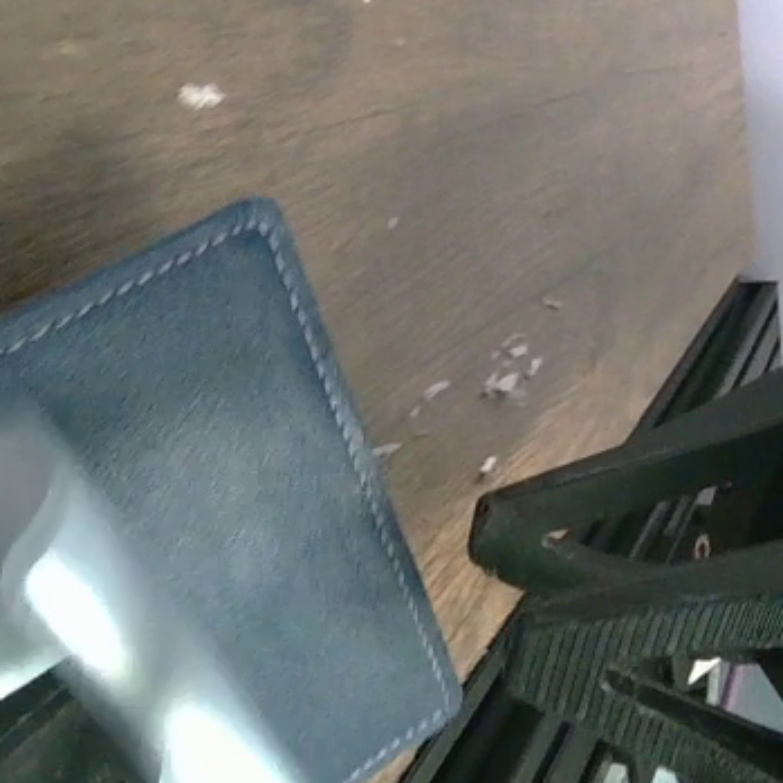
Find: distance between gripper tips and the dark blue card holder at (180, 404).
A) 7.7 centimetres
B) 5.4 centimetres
B
